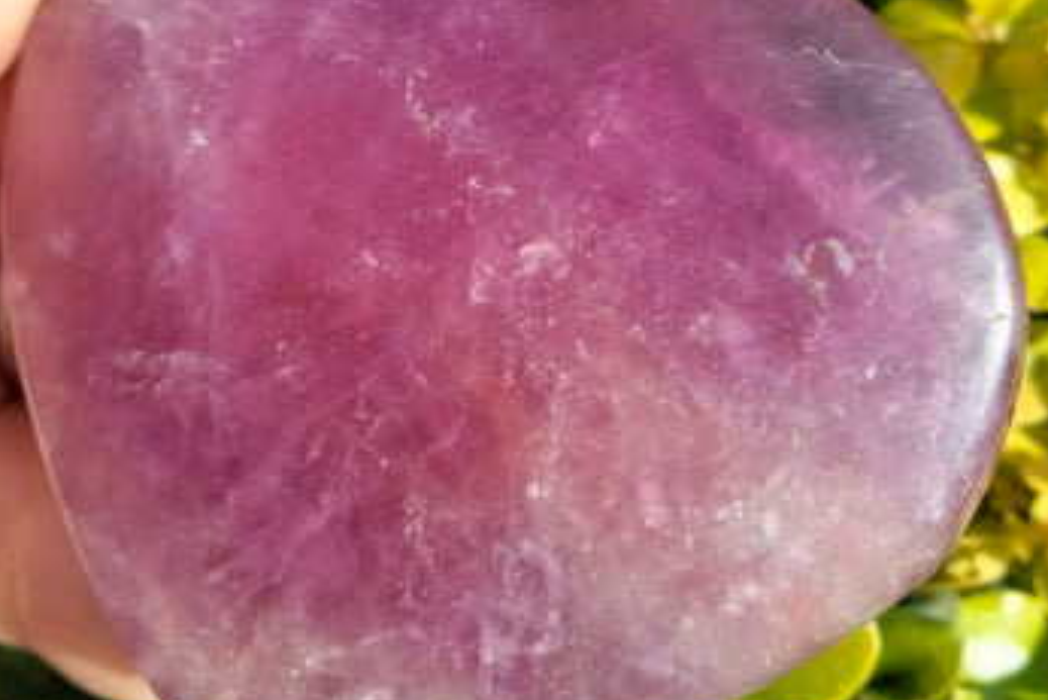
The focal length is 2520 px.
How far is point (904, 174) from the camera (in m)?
0.203
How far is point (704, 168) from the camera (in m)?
0.202
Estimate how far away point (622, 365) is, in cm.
19.7
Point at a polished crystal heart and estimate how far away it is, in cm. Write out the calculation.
Position in the image: (486, 283)
Opposite edges: (31, 37), (940, 546)
Size in pixels = sqrt((940 - 31)^2 + (546 - 37)^2) = 1042 px
Physical size: about 8.3 cm
Distance from the camera = focal length * physical size / size in pixels = 2520 * 8.3 / 1042 = 20.1 cm
